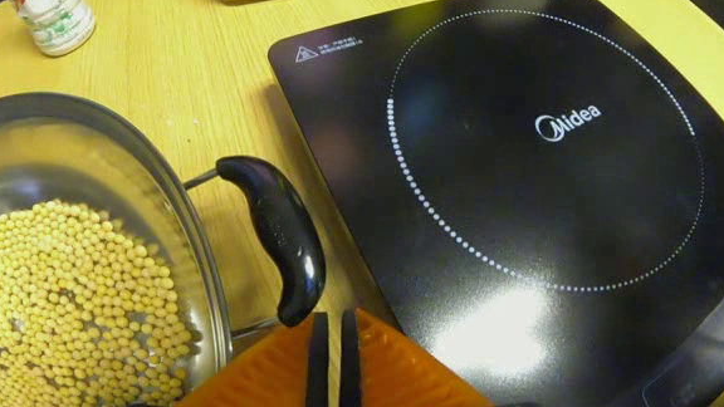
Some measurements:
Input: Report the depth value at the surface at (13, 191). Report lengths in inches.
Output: 7.4
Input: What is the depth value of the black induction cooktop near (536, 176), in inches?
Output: 7.0
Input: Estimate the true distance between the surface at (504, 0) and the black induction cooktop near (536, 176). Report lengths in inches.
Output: 6.2
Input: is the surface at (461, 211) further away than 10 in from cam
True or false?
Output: false
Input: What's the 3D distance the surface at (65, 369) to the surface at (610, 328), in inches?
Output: 10.7
